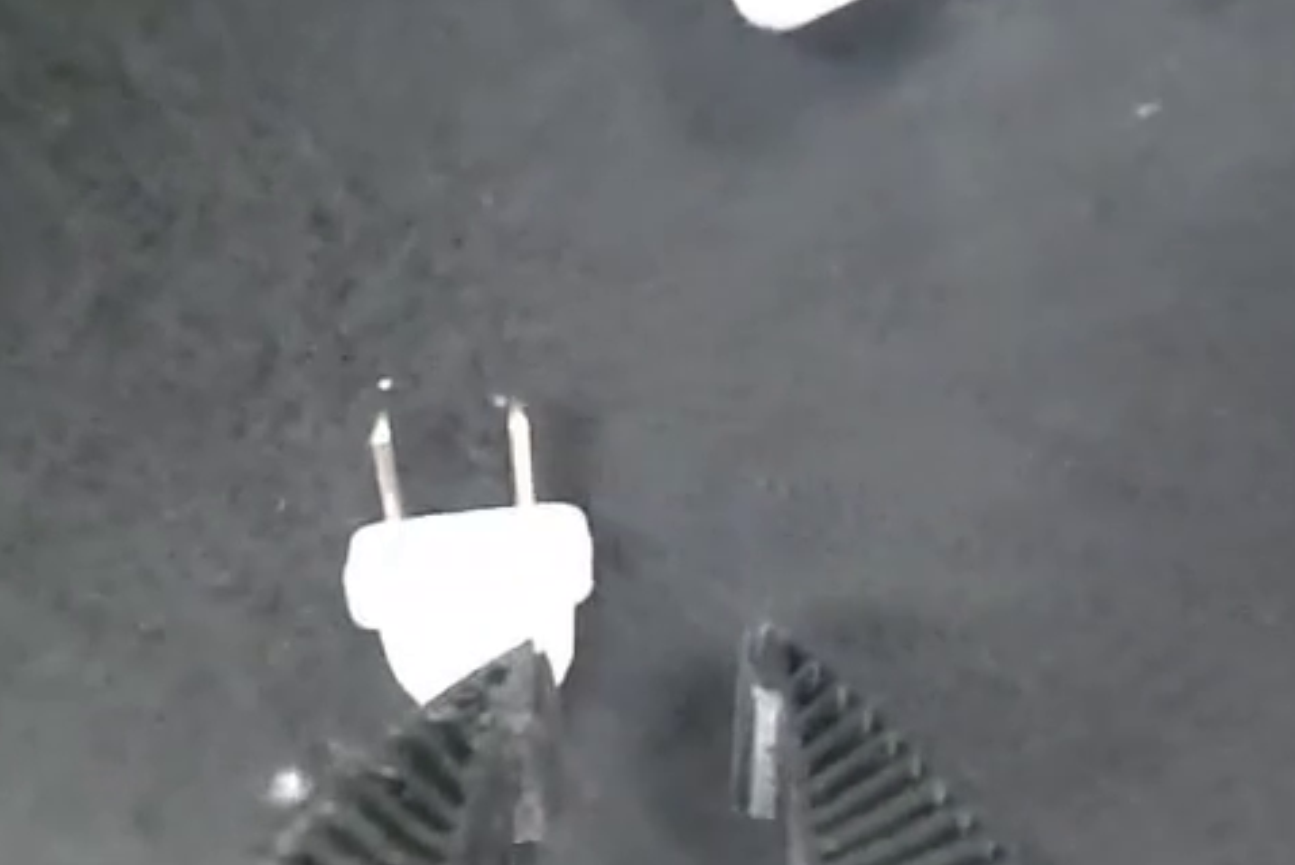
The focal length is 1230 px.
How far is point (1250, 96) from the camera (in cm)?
12.0
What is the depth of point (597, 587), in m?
0.14
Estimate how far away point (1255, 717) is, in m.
0.15
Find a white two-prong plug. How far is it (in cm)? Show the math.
Pixel: (464, 581)
Edges: (345, 566), (592, 532)
Size in the image = √((592 - 345)² + (566 - 532)²) = 249 px
Real size ≈ 2.7 cm
Depth = focal length · real size / size in the image = 1230 · 2.7 / 249 = 13.3 cm
